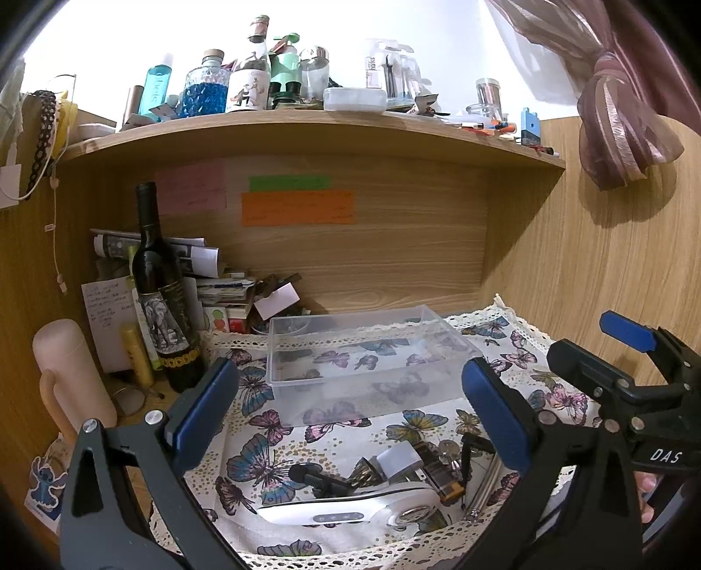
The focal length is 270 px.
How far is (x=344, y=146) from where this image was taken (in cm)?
37.5

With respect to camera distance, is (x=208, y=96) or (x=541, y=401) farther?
(x=541, y=401)

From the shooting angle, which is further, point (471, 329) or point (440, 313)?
point (440, 313)

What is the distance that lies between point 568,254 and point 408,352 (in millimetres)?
333

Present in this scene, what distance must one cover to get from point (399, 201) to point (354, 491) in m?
0.47

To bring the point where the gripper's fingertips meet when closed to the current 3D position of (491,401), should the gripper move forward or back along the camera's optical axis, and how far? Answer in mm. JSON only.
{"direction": "back", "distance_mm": 50}

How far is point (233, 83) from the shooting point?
22.5 cm

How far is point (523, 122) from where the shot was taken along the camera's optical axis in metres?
0.34

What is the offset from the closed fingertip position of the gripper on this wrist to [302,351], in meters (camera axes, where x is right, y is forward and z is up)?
(-0.079, 0.299, -0.078)

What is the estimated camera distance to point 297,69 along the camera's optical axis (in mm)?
305

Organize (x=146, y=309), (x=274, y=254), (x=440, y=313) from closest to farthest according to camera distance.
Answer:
(x=146, y=309) < (x=274, y=254) < (x=440, y=313)

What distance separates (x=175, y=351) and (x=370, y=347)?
0.31 m

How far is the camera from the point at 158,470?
0.135 feet

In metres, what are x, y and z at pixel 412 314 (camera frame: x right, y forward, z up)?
(0.104, 0.445, -0.052)

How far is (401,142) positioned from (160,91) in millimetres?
372

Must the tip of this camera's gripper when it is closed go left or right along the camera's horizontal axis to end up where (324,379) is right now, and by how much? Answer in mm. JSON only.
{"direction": "left", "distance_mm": 27}

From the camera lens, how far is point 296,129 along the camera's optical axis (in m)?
0.26

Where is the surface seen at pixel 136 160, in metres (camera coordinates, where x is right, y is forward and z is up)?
(-0.326, 0.281, 0.187)

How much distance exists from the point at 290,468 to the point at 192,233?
417 mm

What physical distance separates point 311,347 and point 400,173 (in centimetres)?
36.0

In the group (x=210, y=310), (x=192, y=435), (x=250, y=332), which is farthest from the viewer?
(x=250, y=332)

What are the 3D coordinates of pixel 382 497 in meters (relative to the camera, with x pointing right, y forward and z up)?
(0.025, 0.166, -0.173)

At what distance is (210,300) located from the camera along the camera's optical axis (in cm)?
35.4

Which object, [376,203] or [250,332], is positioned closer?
[250,332]

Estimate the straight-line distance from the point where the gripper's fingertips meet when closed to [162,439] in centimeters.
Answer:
9.5

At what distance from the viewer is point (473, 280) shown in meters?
0.60

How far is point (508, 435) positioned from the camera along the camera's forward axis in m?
0.07
